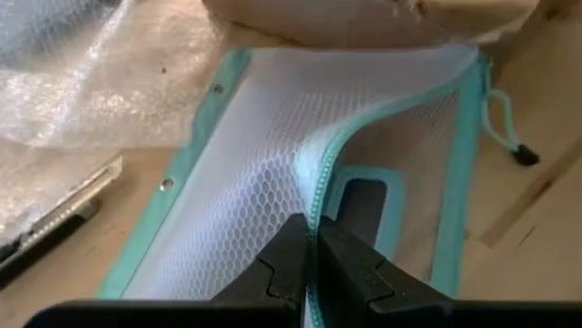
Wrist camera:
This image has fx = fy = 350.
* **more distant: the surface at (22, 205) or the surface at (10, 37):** The surface at (10, 37).
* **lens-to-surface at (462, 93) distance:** 0.293 m.
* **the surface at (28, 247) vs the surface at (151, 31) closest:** The surface at (28, 247).
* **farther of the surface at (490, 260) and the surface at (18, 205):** The surface at (18, 205).
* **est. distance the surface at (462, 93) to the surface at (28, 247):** 0.376 m.
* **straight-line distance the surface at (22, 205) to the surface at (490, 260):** 0.379 m.
